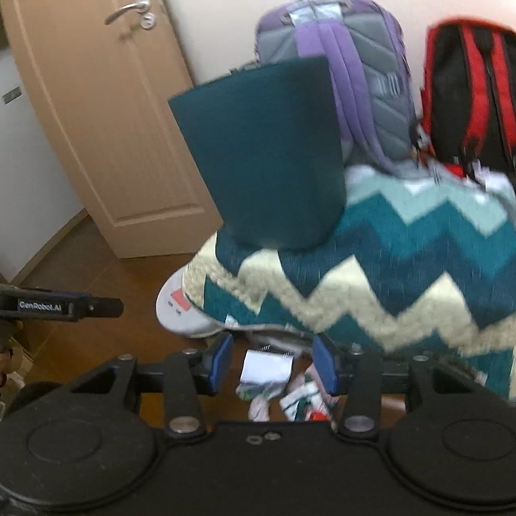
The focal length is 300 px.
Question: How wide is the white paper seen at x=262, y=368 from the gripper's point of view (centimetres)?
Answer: 8.3

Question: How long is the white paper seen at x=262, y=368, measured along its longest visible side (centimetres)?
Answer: 12.7

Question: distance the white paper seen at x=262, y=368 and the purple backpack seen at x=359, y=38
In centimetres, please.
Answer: 79.6

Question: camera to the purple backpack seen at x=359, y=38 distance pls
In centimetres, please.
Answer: 41.8

